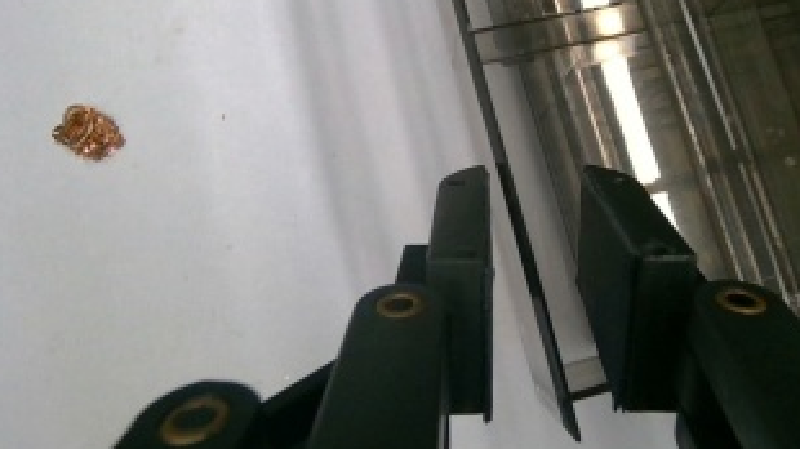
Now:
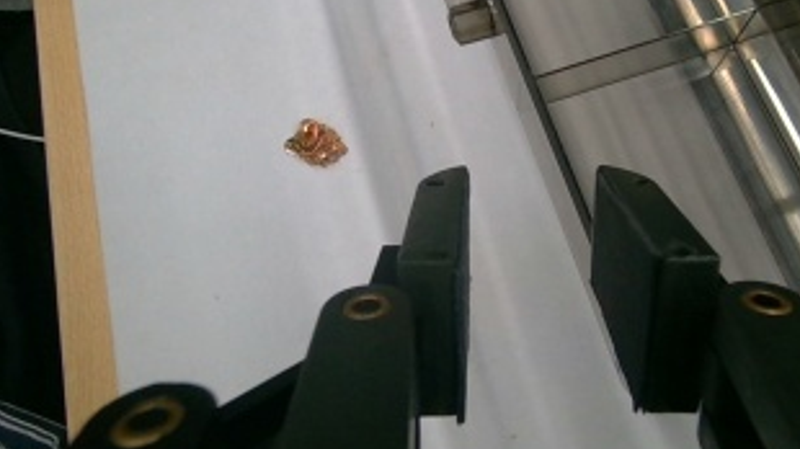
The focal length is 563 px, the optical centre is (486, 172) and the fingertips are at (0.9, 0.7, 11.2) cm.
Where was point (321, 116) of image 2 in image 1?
[96, 102]
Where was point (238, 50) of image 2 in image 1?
[5, 18]
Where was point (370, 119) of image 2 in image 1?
[156, 107]
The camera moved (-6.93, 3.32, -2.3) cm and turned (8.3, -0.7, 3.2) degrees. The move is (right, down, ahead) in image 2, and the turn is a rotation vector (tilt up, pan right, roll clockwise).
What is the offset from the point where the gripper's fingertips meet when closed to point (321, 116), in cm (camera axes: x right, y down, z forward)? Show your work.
In image 1: (96, 102)
Lens distortion: small
With the camera's turn undone = (96, 102) rotated by (-8.3, 0.7, -3.2) degrees = (107, 205)
Shift in x = 107 − 321 = -214 px
Pixels from centre = 107 − 486 = -379 px
Depth = (focal length × move right − pixels from centre × move ahead) / shift = (563 × (-6.93) − (-379) × (-2.3)) / (-214) = (-3901.59 − 871.7) / (-214) = -4773.29 / (-214) = 22.3 cm
Right of the camera = (x − centre x) × depth / focal length = (321 − 486) × 22.3 / 563 = -6.5 cm
Down from the camera = (y − centre y) × depth / focal length = (116 − 172) × 22.3 / 563 = -2.2 cm
From the fingertips = (right, down, depth) − fingertips = (-6.5, -2.2, 22.3) − (0.9, 0.7, 11.2) = (-7.4, -2.9, 11.1) cm
Would closing now pinch that exact spot? no
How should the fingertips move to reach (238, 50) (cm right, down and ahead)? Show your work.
In image 1: (5, 18)
Lens distortion: small
With the camera's turn undone = (5, 18) rotated by (-8.3, 0.7, -3.2) degrees = (23, 130)
Shift in x = 23 − 238 = -215 px
Pixels from centre = 23 − 486 = -463 px
Depth = (focal length × move right − pixels from centre × move ahead) / shift = (563 × (-6.93) − (-463) × (-2.3)) / (-215) = (-3901.59 − 1064.9) / (-215) = -4966.49 / (-215) = 23.1 cm
Right of the camera = (x − centre x) × depth / focal length = (238 − 486) × 23.1 / 563 = -10.2 cm
Down from the camera = (y − centre y) × depth / focal length = (50 − 172) × 23.1 / 563 = -5.0 cm
From the fingertips = (right, down, depth) − fingertips = (-10.2, -5.0, 23.1) − (0.9, 0.7, 11.2) = (-11.1, -5.7, 11.9) cm
Would closing now pinch that exact spot? no
